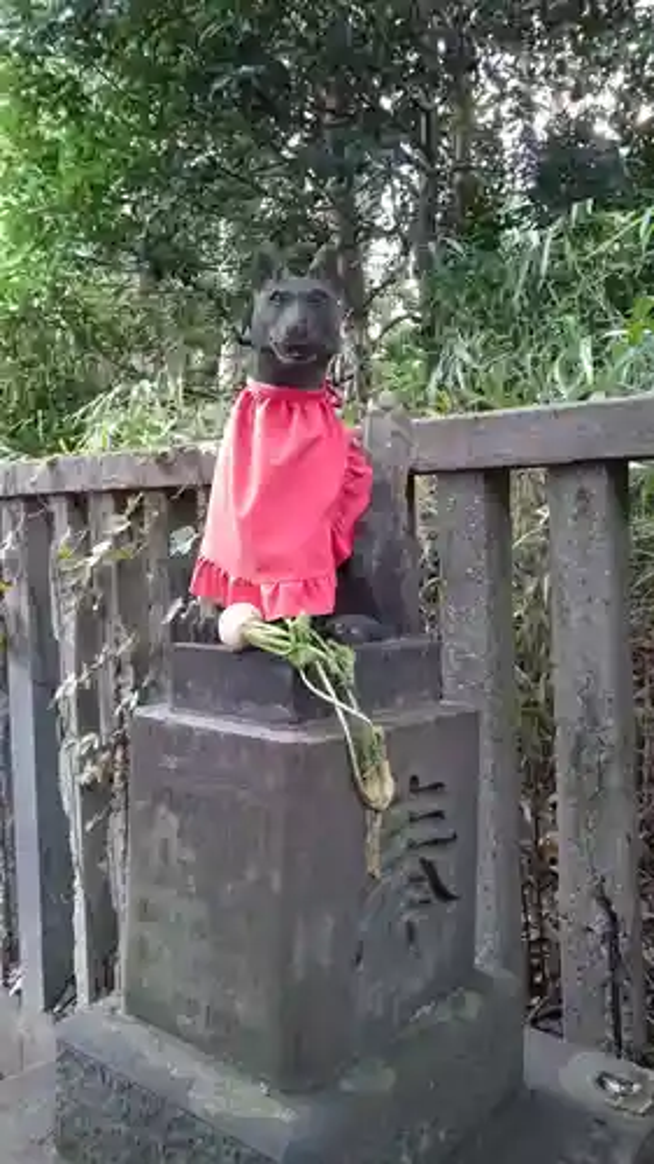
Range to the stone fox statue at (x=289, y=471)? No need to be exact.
216 cm
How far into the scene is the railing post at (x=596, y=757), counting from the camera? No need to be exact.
243 cm
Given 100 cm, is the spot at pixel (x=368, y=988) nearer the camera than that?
nope
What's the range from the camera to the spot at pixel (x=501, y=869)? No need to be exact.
259 cm
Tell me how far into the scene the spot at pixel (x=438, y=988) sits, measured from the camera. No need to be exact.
228 cm
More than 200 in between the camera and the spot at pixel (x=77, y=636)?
nope
